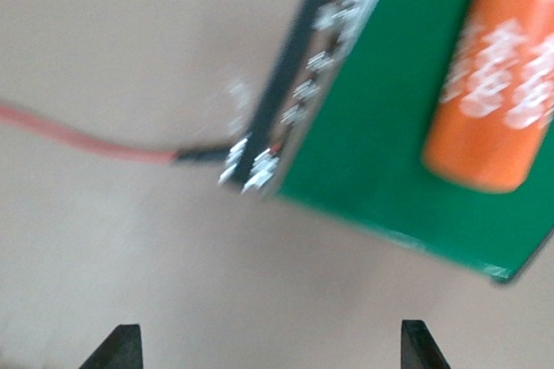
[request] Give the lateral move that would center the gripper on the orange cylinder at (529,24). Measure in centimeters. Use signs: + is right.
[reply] +10.1
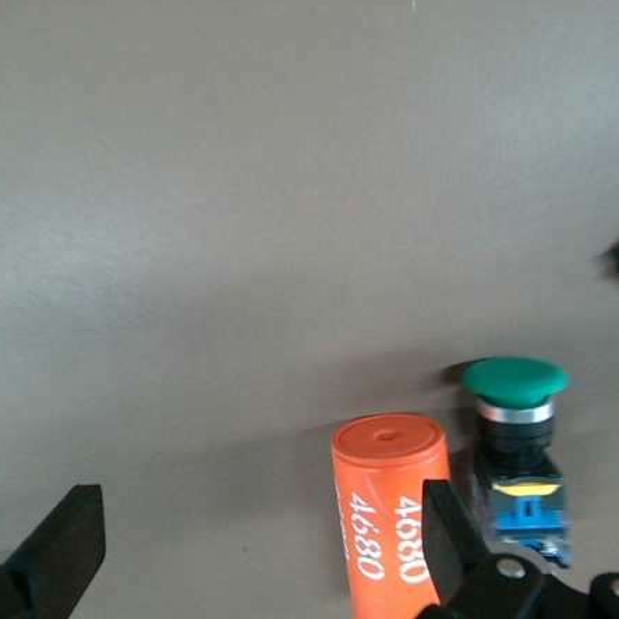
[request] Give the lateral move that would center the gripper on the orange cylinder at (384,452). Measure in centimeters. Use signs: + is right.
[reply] +4.3
